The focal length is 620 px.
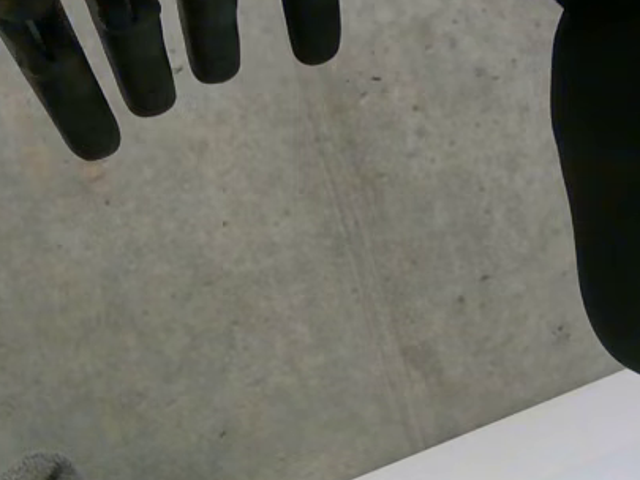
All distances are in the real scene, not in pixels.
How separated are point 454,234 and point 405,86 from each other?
0.593ft

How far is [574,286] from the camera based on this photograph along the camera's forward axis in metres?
0.758

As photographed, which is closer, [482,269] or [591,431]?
[591,431]

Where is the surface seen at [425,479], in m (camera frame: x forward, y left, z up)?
(0.626, -0.109, -0.248)

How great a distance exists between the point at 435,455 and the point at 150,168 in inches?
17.49

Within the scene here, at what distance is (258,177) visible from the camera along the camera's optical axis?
686mm

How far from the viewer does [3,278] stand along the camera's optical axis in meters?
0.629

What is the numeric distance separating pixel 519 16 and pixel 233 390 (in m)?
0.554

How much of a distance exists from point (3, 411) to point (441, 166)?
21.38 inches

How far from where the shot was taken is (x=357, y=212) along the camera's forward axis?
0.707 metres

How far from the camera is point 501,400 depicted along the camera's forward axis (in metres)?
0.733

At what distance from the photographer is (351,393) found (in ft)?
2.285

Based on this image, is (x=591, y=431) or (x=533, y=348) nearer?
(x=591, y=431)

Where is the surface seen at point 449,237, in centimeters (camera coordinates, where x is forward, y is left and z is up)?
(72.7, -15.2, 0.2)

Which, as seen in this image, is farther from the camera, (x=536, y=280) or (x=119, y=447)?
(x=536, y=280)

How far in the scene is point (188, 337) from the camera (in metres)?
0.663

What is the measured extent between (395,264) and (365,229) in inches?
2.10

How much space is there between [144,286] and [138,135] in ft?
0.526

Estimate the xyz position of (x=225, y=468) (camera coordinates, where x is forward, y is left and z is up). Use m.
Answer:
(0.665, 0.103, -0.250)

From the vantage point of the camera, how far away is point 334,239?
0.700 meters

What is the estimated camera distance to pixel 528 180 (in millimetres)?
751
